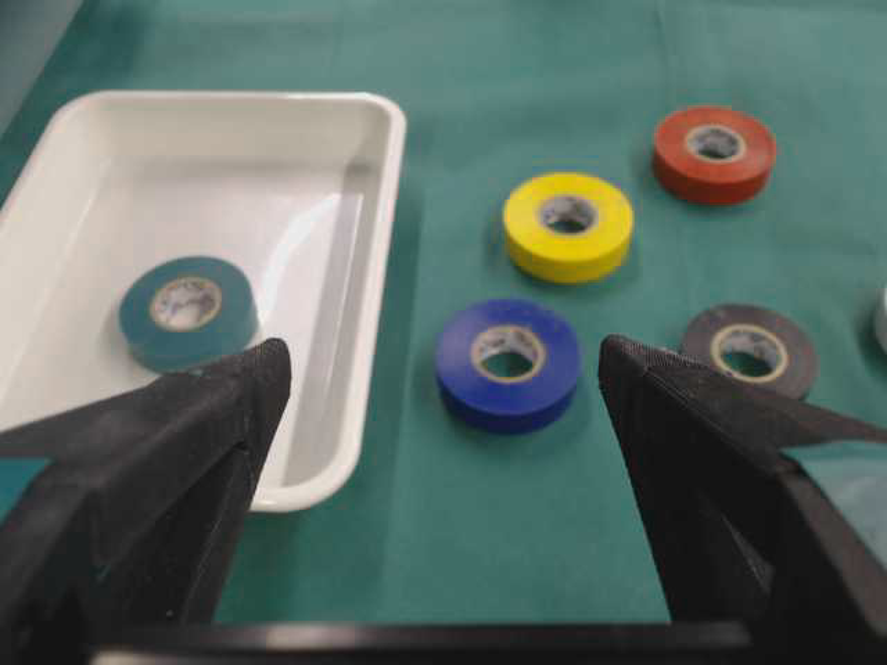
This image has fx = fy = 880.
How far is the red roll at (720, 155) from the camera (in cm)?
53.1
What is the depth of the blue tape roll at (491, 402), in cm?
44.3
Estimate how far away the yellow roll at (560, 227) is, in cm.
50.3
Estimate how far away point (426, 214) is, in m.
0.55
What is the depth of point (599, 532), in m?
0.41
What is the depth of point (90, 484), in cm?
9.3
